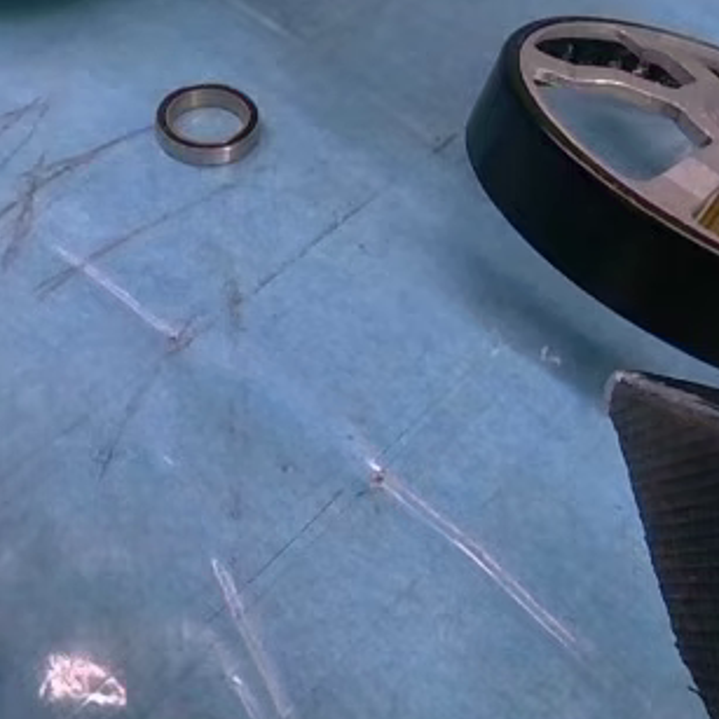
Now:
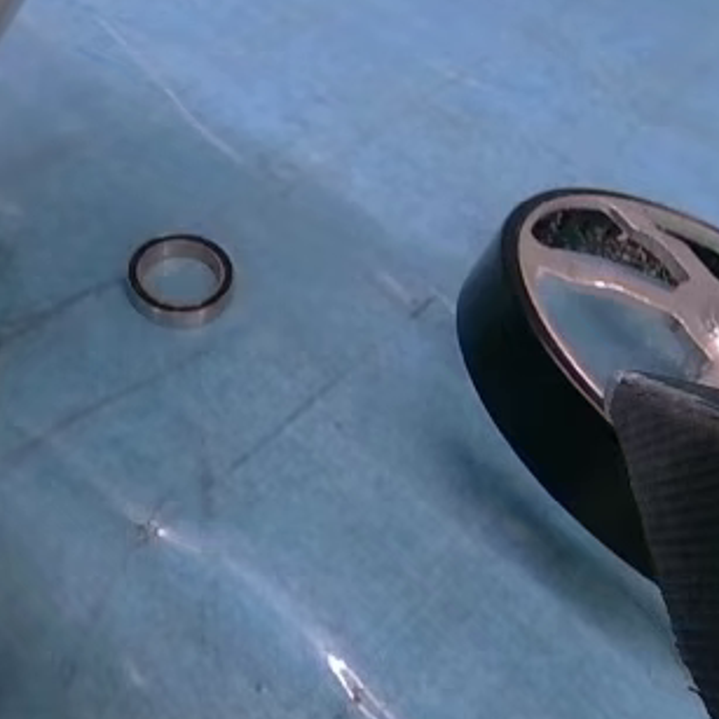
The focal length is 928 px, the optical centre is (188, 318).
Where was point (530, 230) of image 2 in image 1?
[533, 44]
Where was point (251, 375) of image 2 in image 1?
[276, 205]
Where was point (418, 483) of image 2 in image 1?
[438, 294]
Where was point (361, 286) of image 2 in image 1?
[383, 126]
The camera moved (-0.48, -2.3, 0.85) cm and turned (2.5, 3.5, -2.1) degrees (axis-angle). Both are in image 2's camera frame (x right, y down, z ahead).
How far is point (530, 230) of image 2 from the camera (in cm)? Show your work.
Match in image 1: (533, 44)
Lens distortion: small
Without the rotation = (533, 44) rotated by (-2.5, -3.5, 2.1) degrees = (475, 104)
Parallax in y = 104 - 230 = -126 px
Pixels from centre = 104 - 318 = -214 px
Depth = (focal length · move down - pixels from centre · move ahead) / parallax = (928 · (-2.3) - (-214) · 0.85) / (-126) = (-2134.4 - (-181.9)) / (-126) = -1952.5 / (-126) = 15.5 cm
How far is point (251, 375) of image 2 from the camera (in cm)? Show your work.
Match in image 1: (276, 205)
Lens distortion: small
Without the rotation = (276, 205) rotated by (-2.5, -3.5, 2.1) degrees = (222, 249)
Parallax in y = 249 - 375 = -126 px
Pixels from centre = 249 - 318 = -69 px
Depth = (focal length · move down - pixels from centre · move ahead) / parallax = (928 · (-2.3) - (-69) · 0.85) / (-126) = (-2134.4 - (-58.65)) / (-126) = -2075.75 / (-126) = 16.5 cm
